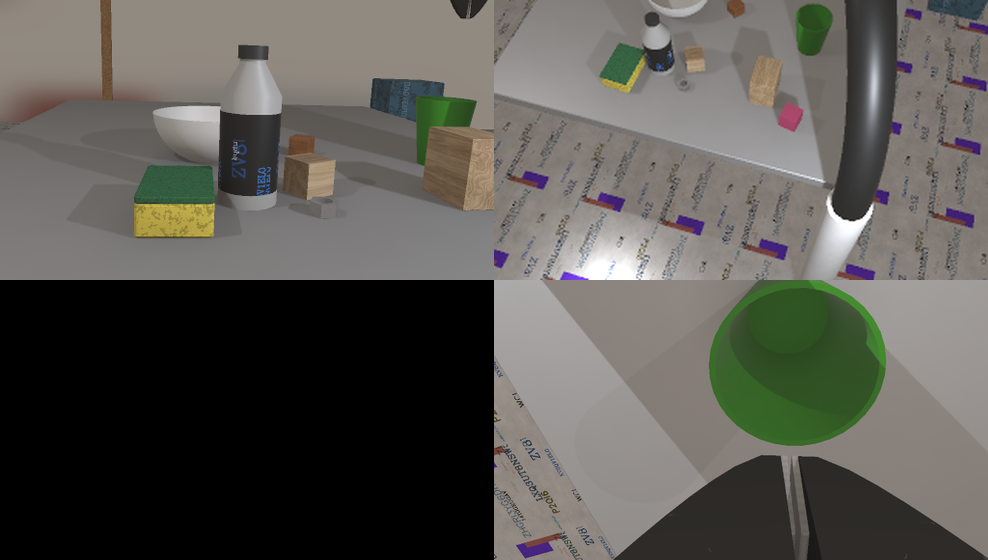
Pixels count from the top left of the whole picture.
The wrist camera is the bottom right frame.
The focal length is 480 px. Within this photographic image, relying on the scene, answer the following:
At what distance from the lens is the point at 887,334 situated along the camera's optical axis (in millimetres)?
315

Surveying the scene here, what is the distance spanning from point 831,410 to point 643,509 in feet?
0.66

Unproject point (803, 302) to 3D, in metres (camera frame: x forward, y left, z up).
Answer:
(0.304, -0.040, 0.075)

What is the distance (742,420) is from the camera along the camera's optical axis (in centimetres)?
24.0

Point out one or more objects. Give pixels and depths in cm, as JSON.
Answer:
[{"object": "cup", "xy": [797, 360], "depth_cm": 31.1}]

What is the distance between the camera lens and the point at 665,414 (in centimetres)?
35.0

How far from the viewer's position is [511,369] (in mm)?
339

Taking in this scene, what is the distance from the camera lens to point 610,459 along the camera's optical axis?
370 millimetres

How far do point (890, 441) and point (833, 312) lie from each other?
0.377 feet

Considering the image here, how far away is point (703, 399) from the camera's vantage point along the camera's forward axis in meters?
0.34

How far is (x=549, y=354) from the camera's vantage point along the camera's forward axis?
1.090 feet

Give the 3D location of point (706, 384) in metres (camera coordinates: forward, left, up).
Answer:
(0.337, 0.024, 0.025)

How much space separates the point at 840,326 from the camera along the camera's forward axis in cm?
28.0
